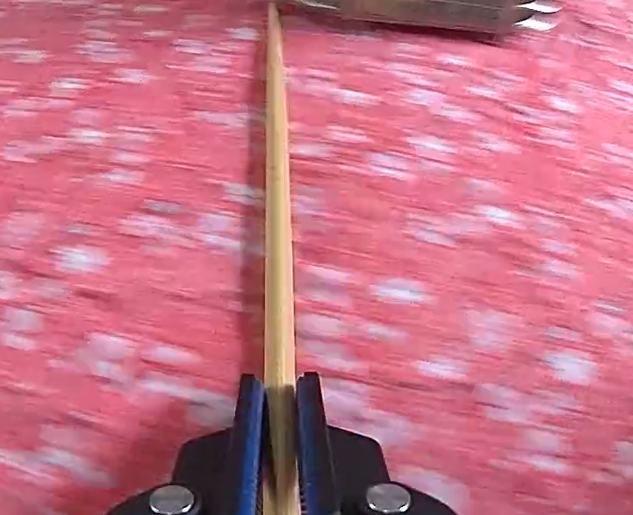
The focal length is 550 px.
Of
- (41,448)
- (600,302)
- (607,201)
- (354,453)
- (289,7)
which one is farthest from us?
(289,7)

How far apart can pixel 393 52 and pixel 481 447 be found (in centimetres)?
16.3

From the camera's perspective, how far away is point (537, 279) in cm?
15.5

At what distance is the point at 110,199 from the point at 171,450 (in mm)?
80

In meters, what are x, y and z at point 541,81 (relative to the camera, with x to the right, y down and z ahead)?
(0.100, -0.077, 0.222)

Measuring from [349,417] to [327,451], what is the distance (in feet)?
0.13

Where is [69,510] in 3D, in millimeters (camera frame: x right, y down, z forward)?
(-54, 56, 104)

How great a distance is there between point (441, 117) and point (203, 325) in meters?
0.12

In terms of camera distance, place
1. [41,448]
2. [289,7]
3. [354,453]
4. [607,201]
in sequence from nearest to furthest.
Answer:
[354,453] → [41,448] → [607,201] → [289,7]

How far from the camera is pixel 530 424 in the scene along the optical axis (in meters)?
0.13

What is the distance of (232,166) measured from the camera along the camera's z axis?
171 millimetres

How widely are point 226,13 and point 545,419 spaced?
0.21m

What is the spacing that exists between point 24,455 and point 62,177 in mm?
90

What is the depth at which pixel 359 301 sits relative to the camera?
0.15 metres

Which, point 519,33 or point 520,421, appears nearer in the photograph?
point 520,421

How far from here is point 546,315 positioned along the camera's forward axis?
148mm

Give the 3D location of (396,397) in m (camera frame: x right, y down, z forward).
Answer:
(0.019, 0.034, 0.130)

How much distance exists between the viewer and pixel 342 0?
0.736ft

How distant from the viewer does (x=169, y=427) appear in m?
0.12

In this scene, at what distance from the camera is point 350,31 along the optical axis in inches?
8.99

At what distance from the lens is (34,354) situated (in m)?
0.13

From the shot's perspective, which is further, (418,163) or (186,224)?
(418,163)
